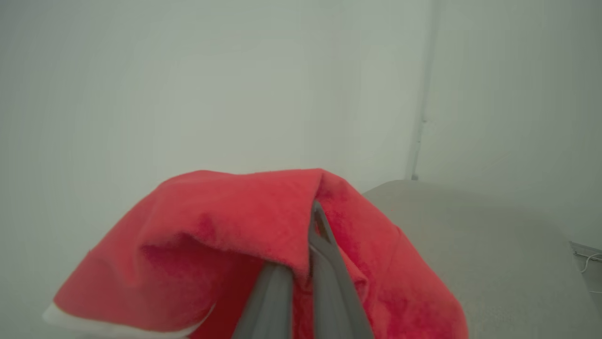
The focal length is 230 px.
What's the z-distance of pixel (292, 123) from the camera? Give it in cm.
Around 60.7 cm.
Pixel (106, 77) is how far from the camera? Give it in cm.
That's 34.1 cm.
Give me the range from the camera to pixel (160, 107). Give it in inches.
The camera is 16.0 in from pixel (160, 107).
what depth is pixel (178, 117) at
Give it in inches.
17.1 in, roughly.
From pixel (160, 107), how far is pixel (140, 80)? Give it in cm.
Approximately 4.9 cm.
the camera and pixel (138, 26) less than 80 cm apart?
yes
